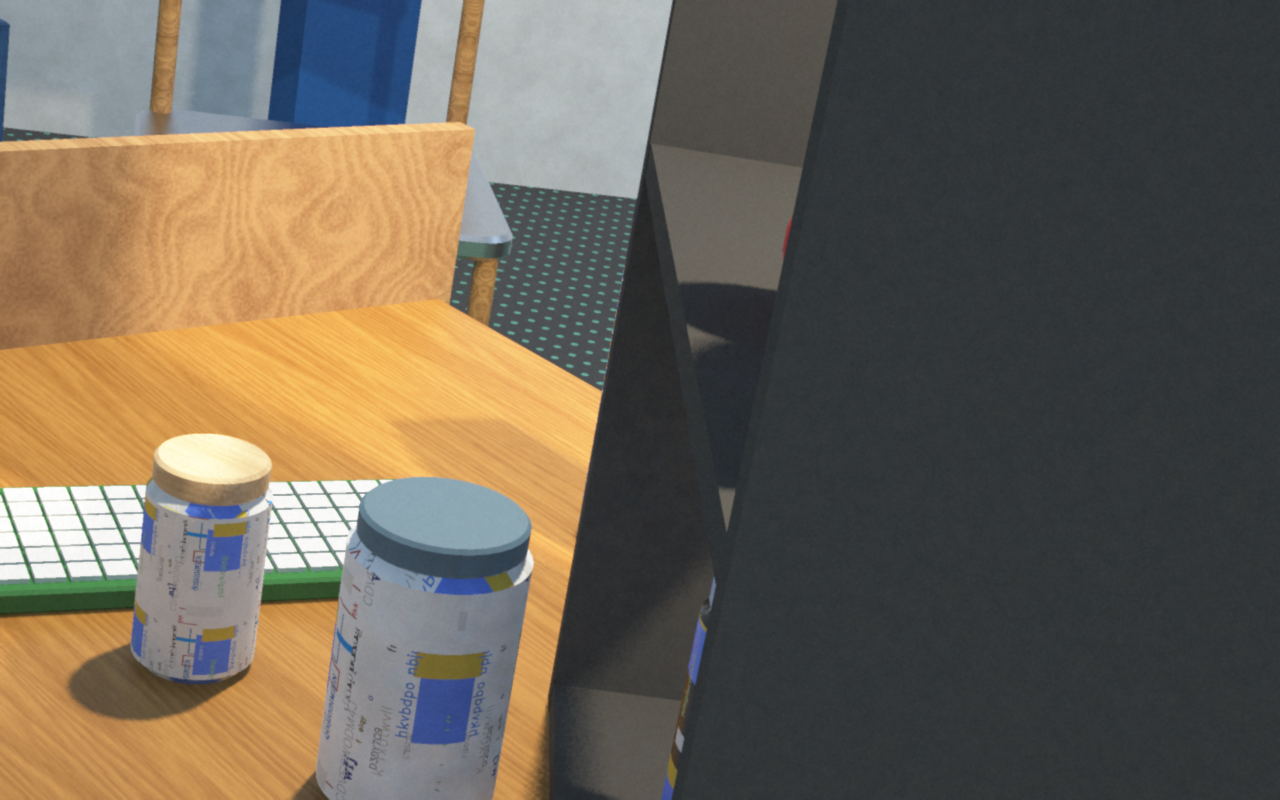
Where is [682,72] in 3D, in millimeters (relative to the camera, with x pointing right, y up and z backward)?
(20, 154, -971)

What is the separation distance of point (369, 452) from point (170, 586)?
347mm

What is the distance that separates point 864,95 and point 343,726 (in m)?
0.532

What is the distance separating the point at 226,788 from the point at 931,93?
0.594m

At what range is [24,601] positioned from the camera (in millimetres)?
1090

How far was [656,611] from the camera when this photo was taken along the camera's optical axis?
1.075 m

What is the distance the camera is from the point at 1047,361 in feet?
1.780

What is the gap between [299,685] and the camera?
1.075 metres

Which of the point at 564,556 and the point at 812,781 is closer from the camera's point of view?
the point at 812,781

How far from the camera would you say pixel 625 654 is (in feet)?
3.554

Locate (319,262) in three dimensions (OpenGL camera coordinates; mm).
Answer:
(-246, 106, -1583)

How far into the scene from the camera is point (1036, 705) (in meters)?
0.581

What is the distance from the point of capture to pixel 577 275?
381.3 centimetres

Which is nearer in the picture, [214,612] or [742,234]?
[742,234]

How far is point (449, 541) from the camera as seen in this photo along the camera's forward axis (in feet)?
3.017

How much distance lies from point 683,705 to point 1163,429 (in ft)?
1.291

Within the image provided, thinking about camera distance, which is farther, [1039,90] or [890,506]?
[890,506]
